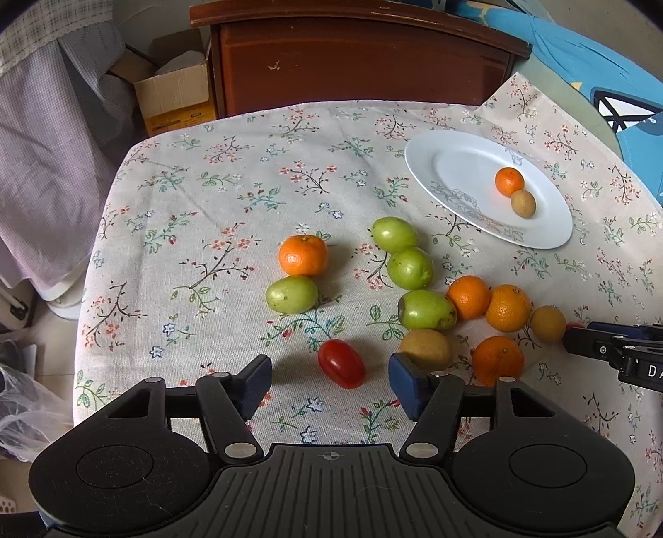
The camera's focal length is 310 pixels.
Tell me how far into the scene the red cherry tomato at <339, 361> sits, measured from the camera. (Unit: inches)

6.3 in.

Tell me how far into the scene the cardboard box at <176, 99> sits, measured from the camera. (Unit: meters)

0.388 m.

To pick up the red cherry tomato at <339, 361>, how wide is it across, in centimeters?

2.0 cm.

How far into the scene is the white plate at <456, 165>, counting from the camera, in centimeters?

31.1 cm.

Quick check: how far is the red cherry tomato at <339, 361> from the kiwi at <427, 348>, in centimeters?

4.8 cm.

